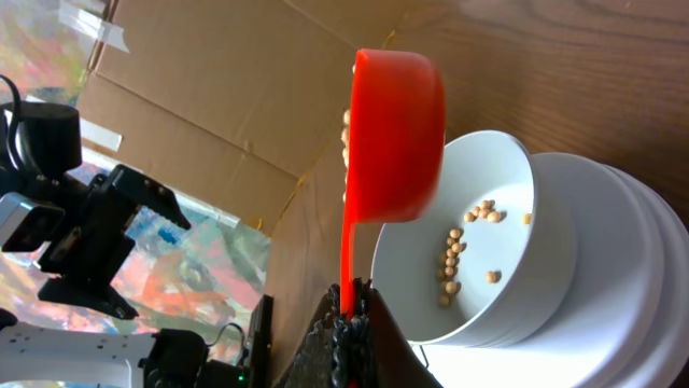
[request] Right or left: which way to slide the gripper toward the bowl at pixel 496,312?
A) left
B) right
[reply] B
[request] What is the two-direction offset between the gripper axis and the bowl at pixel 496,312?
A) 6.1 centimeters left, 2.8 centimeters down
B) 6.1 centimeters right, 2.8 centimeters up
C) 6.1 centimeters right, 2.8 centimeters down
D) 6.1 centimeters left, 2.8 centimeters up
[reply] C
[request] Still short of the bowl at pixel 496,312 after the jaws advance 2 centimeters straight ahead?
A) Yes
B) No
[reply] A
